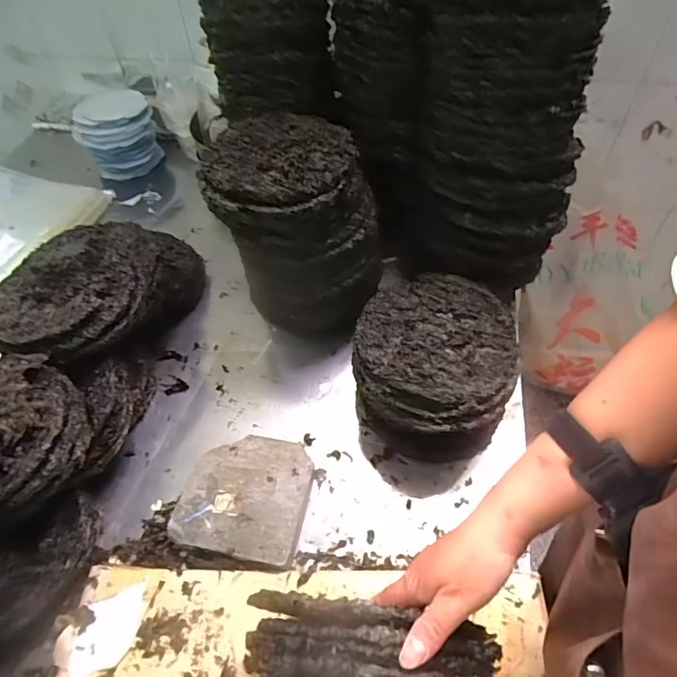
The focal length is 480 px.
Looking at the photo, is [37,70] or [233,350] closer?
[233,350]

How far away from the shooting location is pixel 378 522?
0.585 meters

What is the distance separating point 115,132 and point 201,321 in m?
0.508

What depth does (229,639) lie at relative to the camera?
1.621 feet

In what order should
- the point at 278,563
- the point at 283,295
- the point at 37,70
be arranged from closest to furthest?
1. the point at 278,563
2. the point at 283,295
3. the point at 37,70

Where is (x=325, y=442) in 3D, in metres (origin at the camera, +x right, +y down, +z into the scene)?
(-0.018, 0.142, 0.653)

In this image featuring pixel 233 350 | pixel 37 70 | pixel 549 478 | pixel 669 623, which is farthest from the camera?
pixel 37 70

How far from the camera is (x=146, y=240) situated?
0.721 metres

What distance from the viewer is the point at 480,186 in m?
0.624

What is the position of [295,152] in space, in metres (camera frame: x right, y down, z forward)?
(-0.056, -0.242, 0.621)

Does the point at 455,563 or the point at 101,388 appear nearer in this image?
the point at 455,563

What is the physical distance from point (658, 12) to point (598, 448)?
135.2cm

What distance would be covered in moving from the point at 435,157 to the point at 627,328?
83.5cm

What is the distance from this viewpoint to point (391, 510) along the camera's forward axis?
1.936 feet

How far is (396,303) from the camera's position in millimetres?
628

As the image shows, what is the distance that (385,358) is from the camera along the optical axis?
22.85 inches

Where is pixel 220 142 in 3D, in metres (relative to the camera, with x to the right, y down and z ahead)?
(-0.159, -0.264, 0.643)

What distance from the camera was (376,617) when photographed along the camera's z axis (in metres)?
0.328

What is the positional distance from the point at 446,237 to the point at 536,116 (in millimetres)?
192

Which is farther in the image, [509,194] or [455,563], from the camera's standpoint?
[509,194]

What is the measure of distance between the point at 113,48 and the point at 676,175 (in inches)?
54.58

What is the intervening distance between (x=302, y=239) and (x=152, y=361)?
308 mm

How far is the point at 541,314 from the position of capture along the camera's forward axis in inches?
47.12
